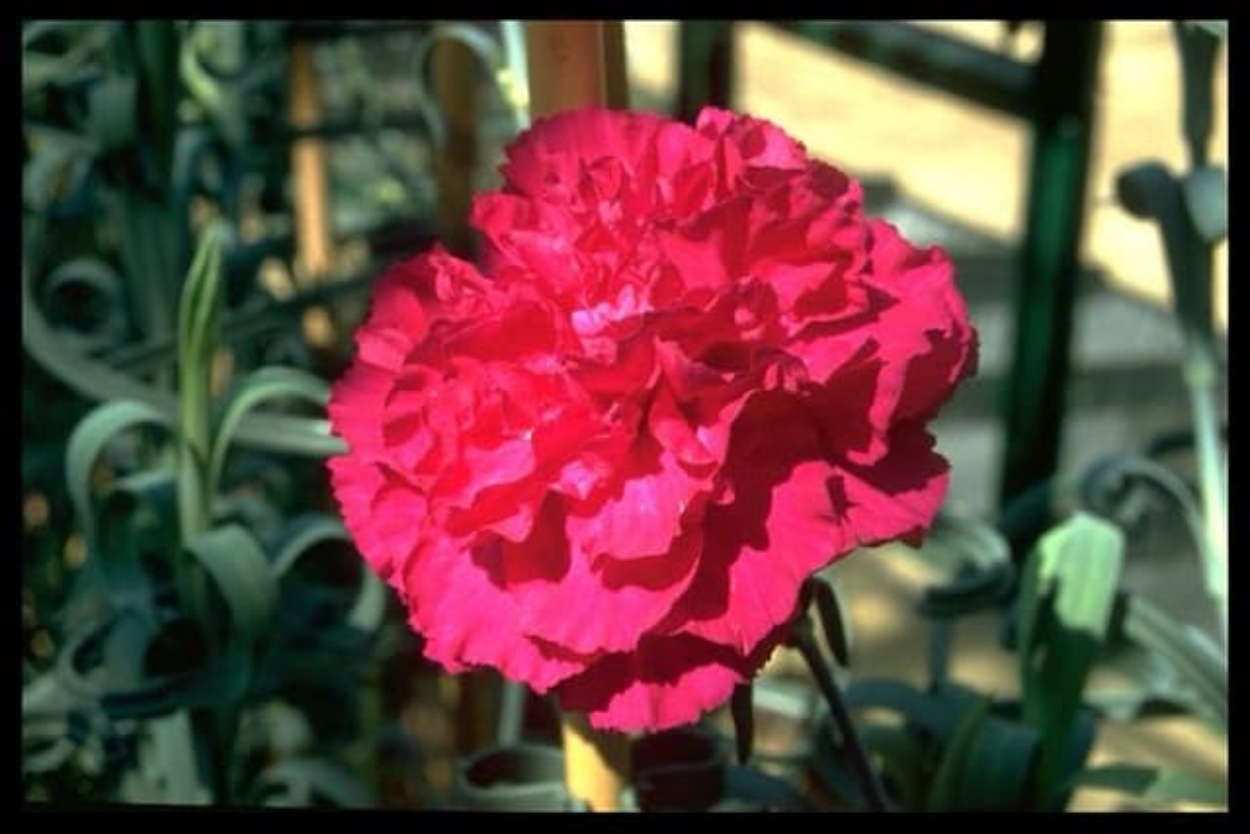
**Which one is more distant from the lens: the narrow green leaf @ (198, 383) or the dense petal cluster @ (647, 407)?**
The narrow green leaf

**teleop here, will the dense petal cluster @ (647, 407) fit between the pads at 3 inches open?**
Yes

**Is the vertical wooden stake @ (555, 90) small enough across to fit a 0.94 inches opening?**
Yes

